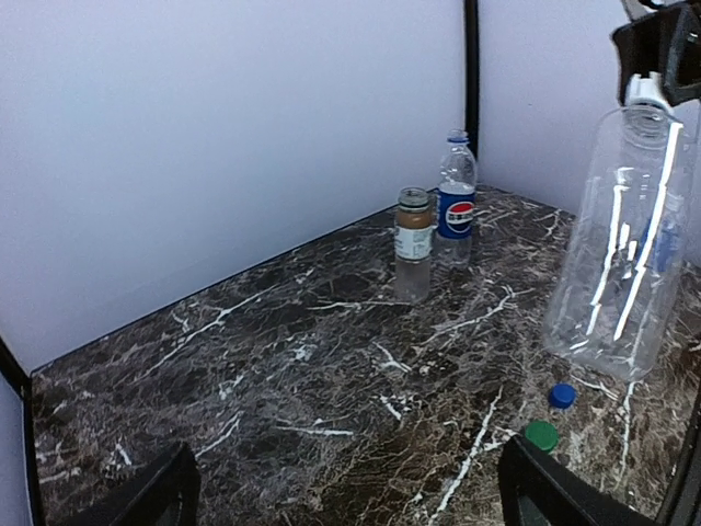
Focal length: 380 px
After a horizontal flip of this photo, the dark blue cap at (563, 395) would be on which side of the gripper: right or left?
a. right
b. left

b. left

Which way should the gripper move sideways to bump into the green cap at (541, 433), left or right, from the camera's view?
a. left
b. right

b. right

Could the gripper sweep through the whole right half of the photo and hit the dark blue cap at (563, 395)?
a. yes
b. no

a. yes

